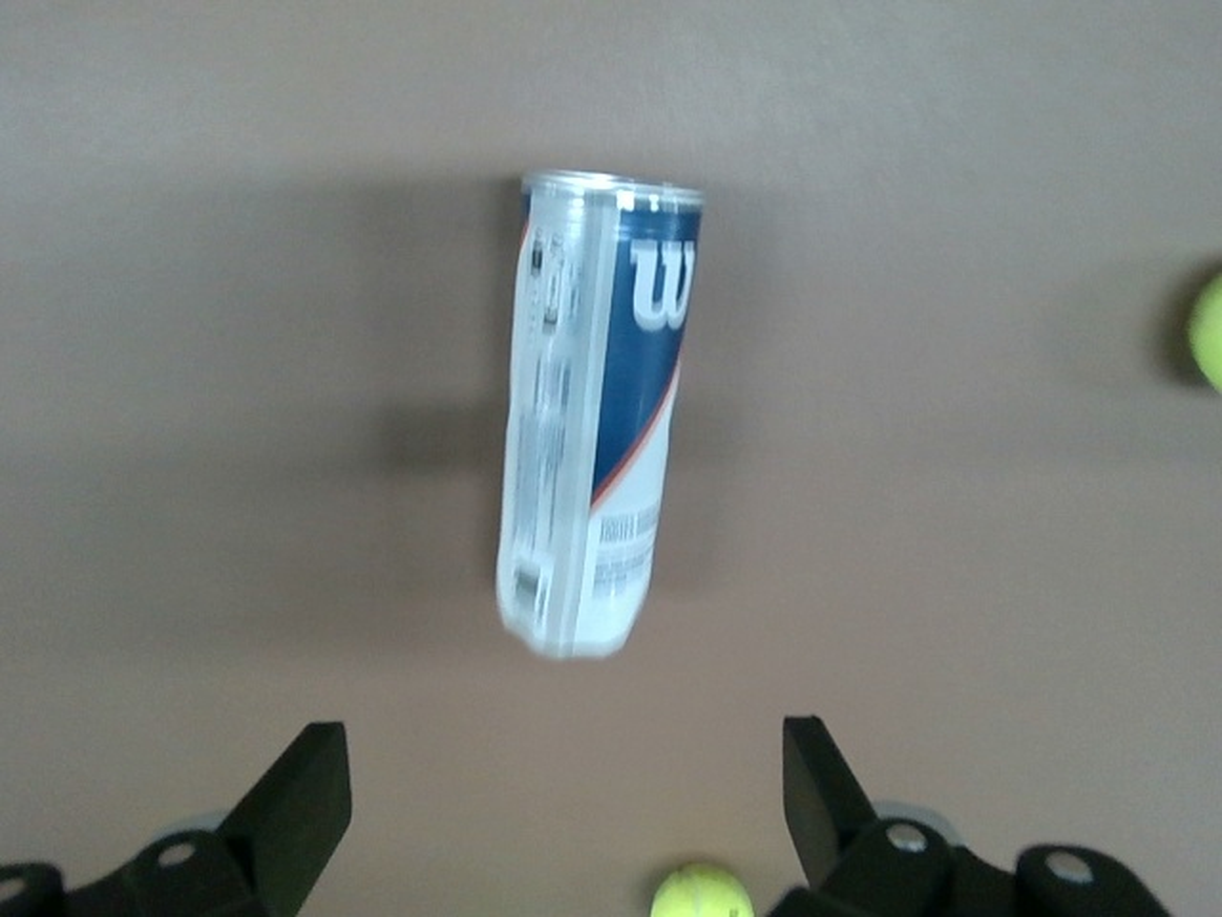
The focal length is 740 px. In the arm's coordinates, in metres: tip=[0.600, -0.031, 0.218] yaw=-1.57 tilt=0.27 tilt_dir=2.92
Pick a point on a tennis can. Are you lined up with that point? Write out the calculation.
Tennis can: pixel (594, 419)
Where the gripper would land: (606, 470)
Offset right in the image ~ -0.004 m
Offset up in the image ~ 0.023 m
Image right, in the arm's axes = (cos(yaw), sin(yaw)) = (cos(-1.57), sin(-1.57)) = (0.001, -1.000)
Image up, in the arm's axes = (-sin(yaw), cos(yaw)) = (1.000, 0.001)
Move = offset right * image right + offset up * image up = -0.004 * (0.001, -1.000) + 0.023 * (1.000, 0.001) = (0.023, 0.004) m
Target = tip + move = (0.600, -0.031) + (0.023, 0.004) = (0.623, -0.027) m
Distance to move = sqrt(0.023**2 + 0.004**2) = 0.023 m
Lined up (within 0.02 m)? 0.023 >= 0.02, so no
